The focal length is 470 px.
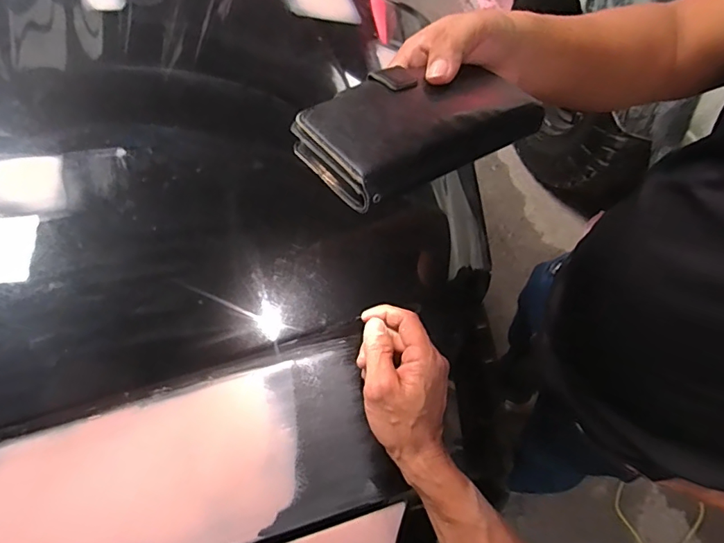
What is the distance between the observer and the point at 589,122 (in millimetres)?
1460

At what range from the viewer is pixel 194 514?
0.35m

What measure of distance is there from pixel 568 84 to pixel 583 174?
1.26m

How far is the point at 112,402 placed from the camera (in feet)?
1.17

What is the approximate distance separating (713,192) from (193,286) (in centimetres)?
45.7

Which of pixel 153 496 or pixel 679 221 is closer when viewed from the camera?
pixel 153 496

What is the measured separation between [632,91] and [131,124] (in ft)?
1.66

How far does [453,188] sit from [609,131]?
1043mm

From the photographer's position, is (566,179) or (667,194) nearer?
(667,194)

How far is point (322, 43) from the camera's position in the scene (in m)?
0.59

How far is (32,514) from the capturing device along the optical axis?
320mm

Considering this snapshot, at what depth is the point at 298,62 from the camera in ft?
1.88

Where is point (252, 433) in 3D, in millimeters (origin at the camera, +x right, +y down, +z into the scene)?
(-88, 131, 380)

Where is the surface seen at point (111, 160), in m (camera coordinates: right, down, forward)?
(-0.231, -0.103, 0.435)

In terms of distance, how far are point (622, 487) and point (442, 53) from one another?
1480mm

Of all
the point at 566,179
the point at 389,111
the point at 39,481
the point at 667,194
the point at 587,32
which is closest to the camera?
the point at 389,111

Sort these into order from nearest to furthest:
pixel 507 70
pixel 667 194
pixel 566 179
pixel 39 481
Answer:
pixel 39 481
pixel 507 70
pixel 667 194
pixel 566 179

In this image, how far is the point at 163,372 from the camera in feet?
1.23

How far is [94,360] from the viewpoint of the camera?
0.36 metres

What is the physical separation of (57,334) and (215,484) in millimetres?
166

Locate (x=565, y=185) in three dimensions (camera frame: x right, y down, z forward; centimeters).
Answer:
(73.3, -30.9, 169.7)

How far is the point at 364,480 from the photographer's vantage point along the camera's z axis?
394mm

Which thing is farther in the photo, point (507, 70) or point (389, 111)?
point (507, 70)
